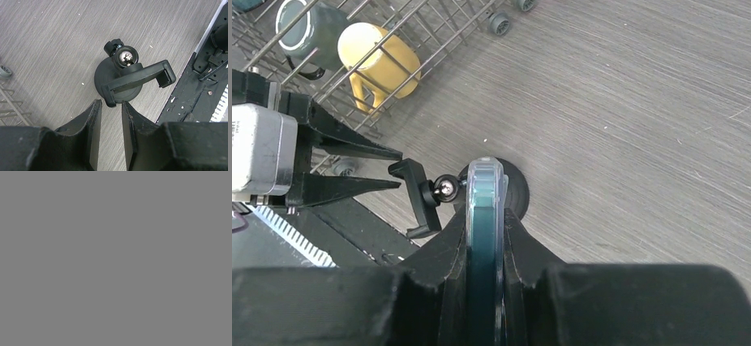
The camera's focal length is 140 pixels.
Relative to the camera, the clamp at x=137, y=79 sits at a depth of 13.4 centimetres.
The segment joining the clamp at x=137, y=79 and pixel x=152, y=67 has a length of 1.9 centimetres.
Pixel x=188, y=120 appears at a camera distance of 31.3 centimetres.
